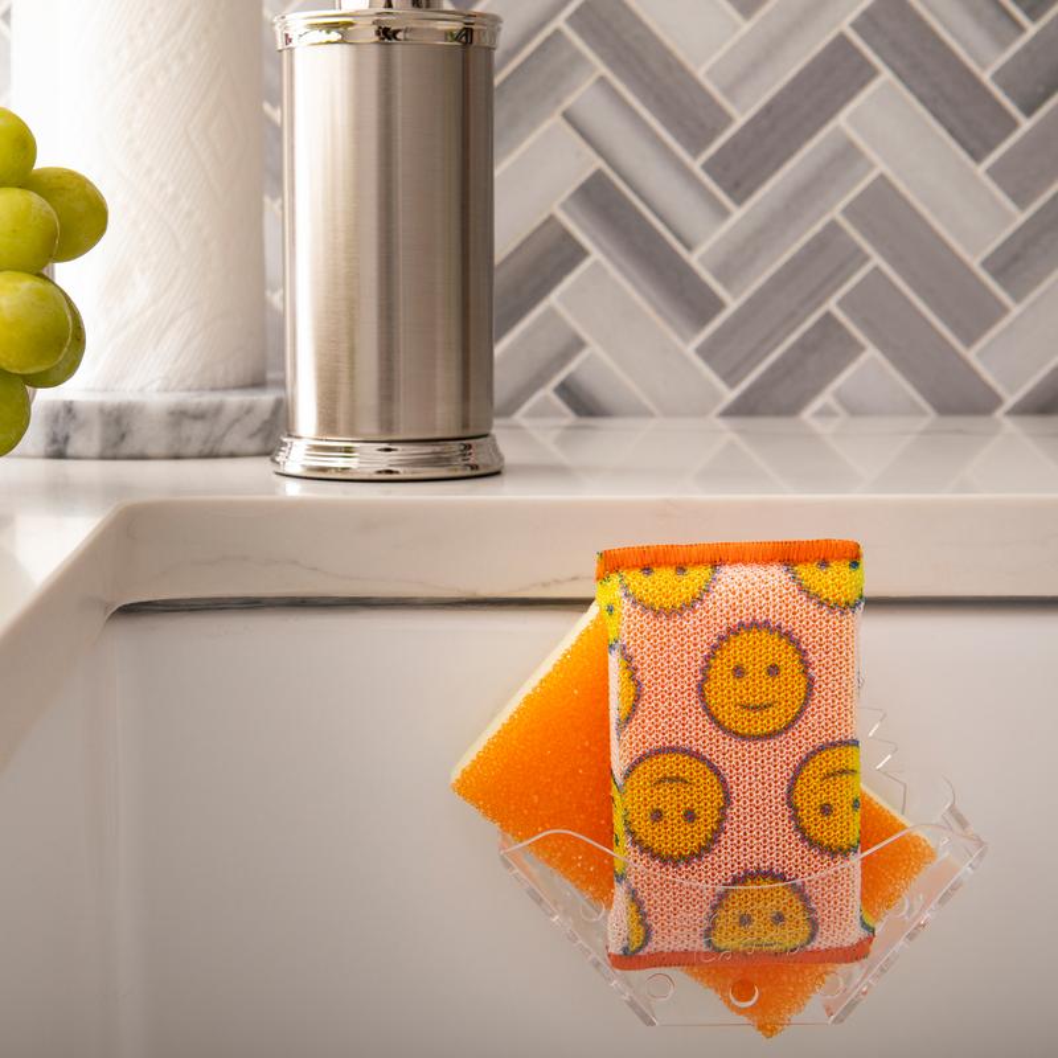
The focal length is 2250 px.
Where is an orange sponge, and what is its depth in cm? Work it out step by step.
Location: (575, 796)
Endpoints: (496, 721), (829, 967)
Size in the image = sqrt((829 - 496)**2 + (967 - 721)**2) = 414 px
Physical size ~ 11.8 cm
Distance = focal length * physical size / size in the image = 2250 * 11.8 / 414 = 64.1 cm
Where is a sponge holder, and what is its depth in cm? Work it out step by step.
Location: (841, 980)
Endpoints: (583, 952), (980, 857)
Size in the image = sqrt((980 - 583)**2 + (952 - 857)**2) = 408 px
Physical size ~ 11.8 cm
Distance = focal length * physical size / size in the image = 2250 * 11.8 / 408 = 65.1 cm
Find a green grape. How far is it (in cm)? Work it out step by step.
Location: (66, 357)
Endpoints: (48, 388), (80, 312)
Size in the image = sqrt((80 - 48)**2 + (388 - 312)**2) = 82 px
Physical size ~ 2.4 cm
Distance = focal length * physical size / size in the image = 2250 * 2.4 / 82 = 65.9 cm
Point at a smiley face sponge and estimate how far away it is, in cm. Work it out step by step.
Location: (733, 751)
Endpoints: (729, 545), (737, 962)
Size in the image = sqrt((737 - 729)**2 + (962 - 545)**2) = 417 px
Physical size ~ 11.5 cm
Distance = focal length * physical size / size in the image = 2250 * 11.5 / 417 = 62.1 cm
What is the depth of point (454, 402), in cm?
72.1
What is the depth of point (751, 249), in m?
0.937
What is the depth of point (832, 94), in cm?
92.9
